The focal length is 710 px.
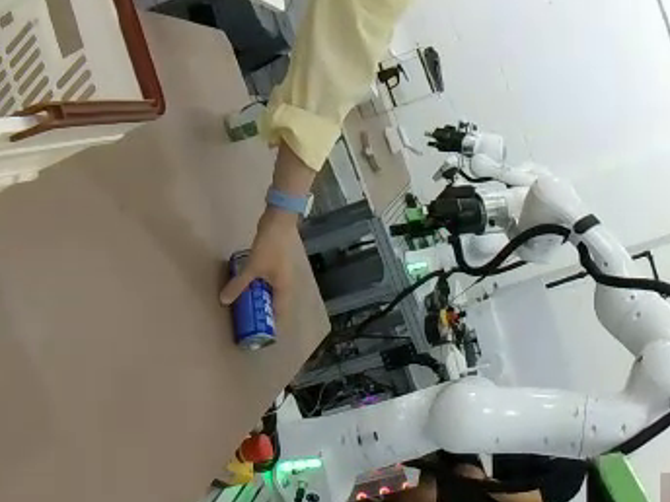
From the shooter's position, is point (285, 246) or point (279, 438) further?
point (279, 438)

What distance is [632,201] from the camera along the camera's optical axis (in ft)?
14.77

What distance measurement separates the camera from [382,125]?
3249 millimetres

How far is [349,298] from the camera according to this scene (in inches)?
116.12

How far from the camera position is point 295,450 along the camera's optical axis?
1.17 m

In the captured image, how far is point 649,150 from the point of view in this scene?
4.40 meters

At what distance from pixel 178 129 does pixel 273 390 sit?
395mm

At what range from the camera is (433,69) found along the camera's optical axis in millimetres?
2987

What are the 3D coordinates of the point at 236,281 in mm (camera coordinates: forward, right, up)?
(944, -133, -40)

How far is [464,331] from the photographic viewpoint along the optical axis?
124.51 inches

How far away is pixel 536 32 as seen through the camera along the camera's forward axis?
4.41 meters

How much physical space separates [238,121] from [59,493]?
0.73m

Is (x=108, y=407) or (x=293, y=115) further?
(x=293, y=115)

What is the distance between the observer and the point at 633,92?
4.33 metres

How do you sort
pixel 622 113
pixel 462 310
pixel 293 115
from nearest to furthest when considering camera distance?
pixel 293 115
pixel 462 310
pixel 622 113

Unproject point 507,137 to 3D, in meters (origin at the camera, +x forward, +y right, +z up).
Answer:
(4.608, 1.149, 0.772)

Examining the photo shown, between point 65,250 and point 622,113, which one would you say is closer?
point 65,250

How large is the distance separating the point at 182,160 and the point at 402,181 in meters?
2.44

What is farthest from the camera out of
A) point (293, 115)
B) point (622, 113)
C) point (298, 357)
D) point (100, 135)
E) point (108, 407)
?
point (622, 113)

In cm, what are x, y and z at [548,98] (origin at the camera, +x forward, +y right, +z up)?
(449.5, 141.0, 103.0)

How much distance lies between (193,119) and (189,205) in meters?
0.16

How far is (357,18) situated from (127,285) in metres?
0.42

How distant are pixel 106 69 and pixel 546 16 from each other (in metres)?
4.42
